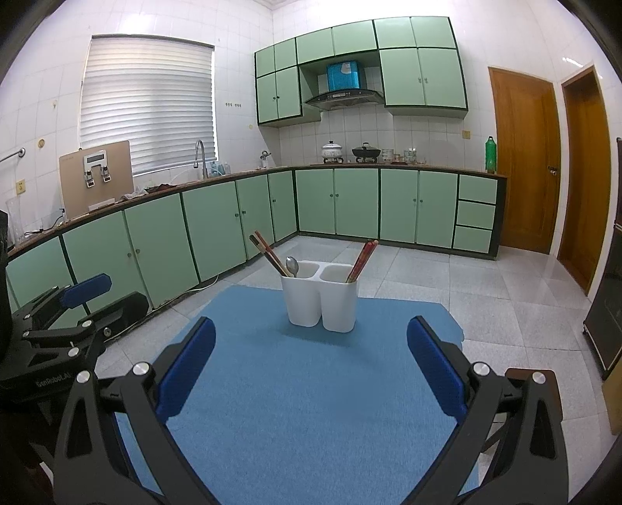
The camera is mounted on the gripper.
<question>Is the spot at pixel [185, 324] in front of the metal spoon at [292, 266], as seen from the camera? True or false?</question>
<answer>False.</answer>
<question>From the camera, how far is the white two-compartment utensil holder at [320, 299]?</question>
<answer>Estimated at 45.6 cm.</answer>
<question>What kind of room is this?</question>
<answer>A kitchen</answer>
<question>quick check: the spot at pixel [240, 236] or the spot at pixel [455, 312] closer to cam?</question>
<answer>That would be the spot at pixel [455, 312].</answer>
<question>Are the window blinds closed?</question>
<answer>Yes, the blinds are closed.</answer>
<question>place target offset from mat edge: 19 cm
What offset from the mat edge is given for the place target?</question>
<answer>19 cm</answer>
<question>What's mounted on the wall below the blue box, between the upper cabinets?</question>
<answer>A black range hood</answer>
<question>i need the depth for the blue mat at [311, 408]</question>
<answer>Maybe 30.1 cm.</answer>
